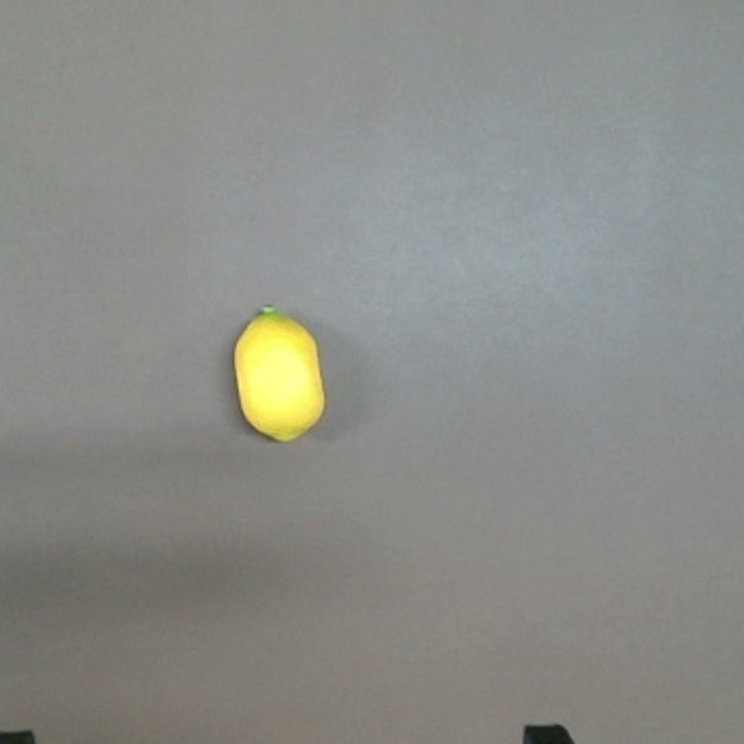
In the gripper's forward direction, the gap from the tips to the lemon at x=278, y=350 measures 38.5 cm.
In the wrist camera image, the vertical offset of the lemon at x=278, y=350 from the gripper's pointing line is 7.3 cm up.
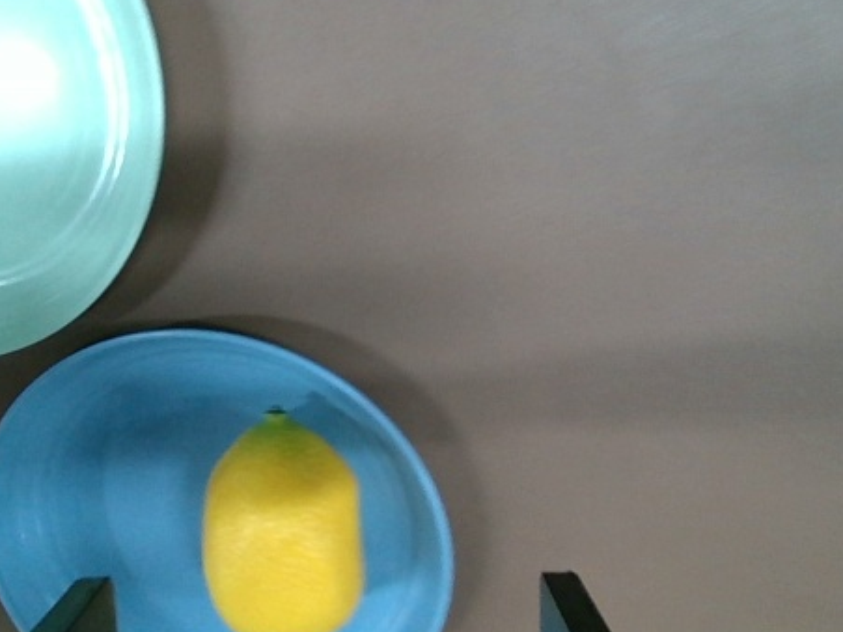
In the gripper's forward direction, the gap from the tips to the lemon at x=284, y=556 measures 8.6 cm.
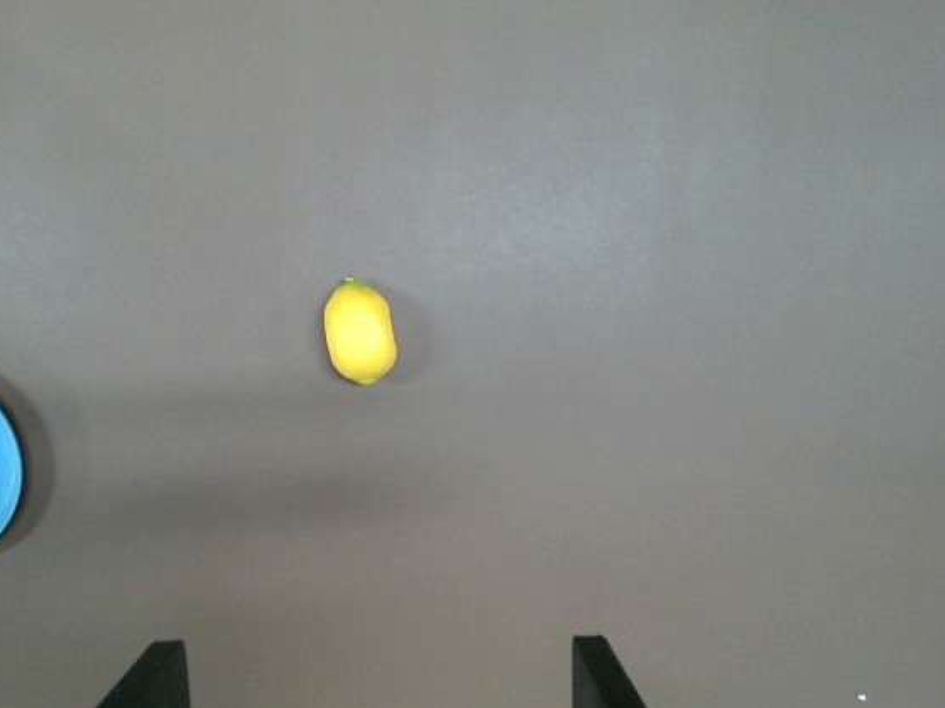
In the gripper's forward direction, the gap from the tips to the small oval bright yellow lemon at x=359, y=328 measures 37.9 cm.
